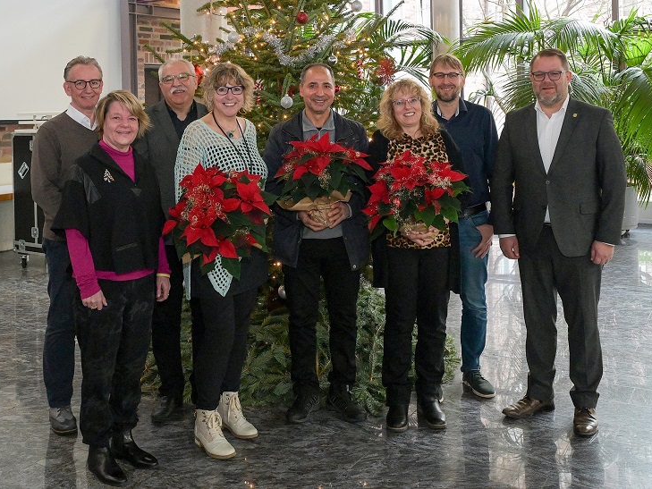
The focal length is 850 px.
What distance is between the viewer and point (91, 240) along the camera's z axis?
11.0ft

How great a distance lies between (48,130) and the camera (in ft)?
12.9

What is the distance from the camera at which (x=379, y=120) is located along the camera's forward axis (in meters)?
4.03

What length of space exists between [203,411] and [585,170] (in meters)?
2.05

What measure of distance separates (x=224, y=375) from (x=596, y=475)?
1648mm

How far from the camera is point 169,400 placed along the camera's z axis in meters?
4.30

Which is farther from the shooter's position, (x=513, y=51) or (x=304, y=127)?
(x=513, y=51)

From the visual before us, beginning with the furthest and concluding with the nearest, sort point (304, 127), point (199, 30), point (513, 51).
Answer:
point (513, 51) > point (199, 30) > point (304, 127)

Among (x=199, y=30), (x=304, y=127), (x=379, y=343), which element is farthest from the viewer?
(x=199, y=30)

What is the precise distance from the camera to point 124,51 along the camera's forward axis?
1226 cm

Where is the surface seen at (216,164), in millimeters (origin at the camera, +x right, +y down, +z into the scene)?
(-473, -349, 3690)

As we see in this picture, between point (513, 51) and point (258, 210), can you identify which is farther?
point (513, 51)

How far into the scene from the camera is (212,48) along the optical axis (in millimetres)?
4912

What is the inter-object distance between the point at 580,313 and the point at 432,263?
726 millimetres

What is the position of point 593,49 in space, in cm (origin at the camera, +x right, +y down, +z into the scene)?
(299, -218, 942)

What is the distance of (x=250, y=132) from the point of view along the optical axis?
3882 millimetres

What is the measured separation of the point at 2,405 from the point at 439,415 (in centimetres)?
237

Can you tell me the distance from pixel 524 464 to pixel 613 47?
271 inches

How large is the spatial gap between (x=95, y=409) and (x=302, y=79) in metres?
1.76

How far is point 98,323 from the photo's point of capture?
340 centimetres

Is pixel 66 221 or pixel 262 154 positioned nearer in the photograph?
pixel 66 221

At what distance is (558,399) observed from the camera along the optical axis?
4375 millimetres

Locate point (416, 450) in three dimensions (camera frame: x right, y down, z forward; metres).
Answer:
(0.40, 0.92, 3.78)
